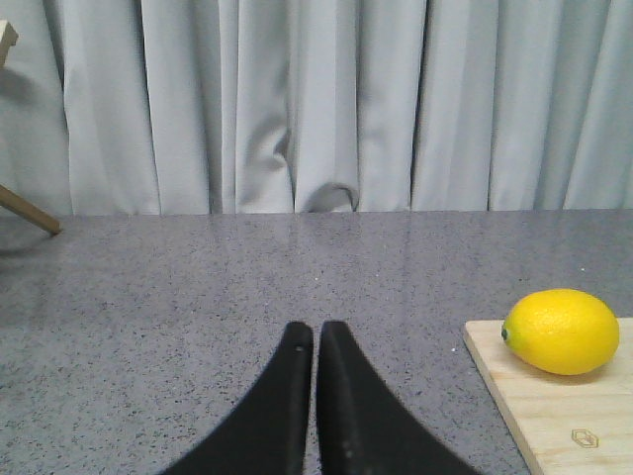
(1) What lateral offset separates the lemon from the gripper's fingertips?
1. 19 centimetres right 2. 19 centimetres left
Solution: 1
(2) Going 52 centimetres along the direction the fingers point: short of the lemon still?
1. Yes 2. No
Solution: 2
